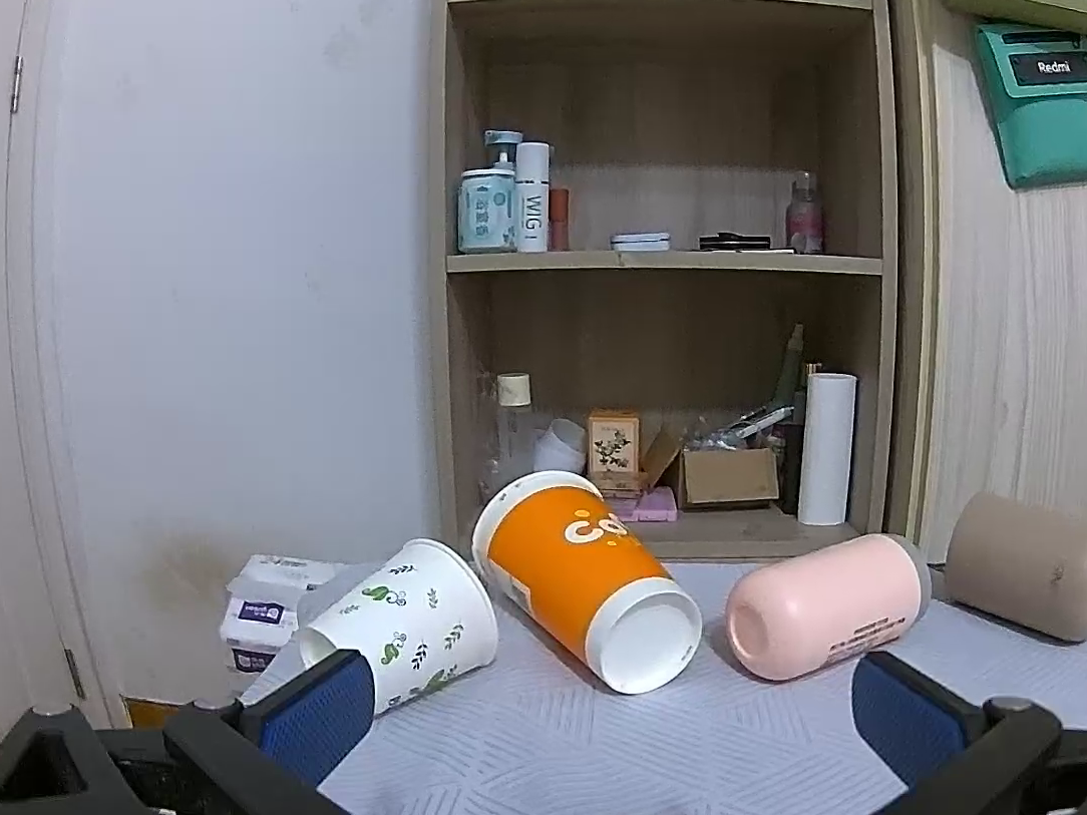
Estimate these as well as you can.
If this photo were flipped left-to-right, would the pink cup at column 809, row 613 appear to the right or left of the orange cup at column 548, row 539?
left
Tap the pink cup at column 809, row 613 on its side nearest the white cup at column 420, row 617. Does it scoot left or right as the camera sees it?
right
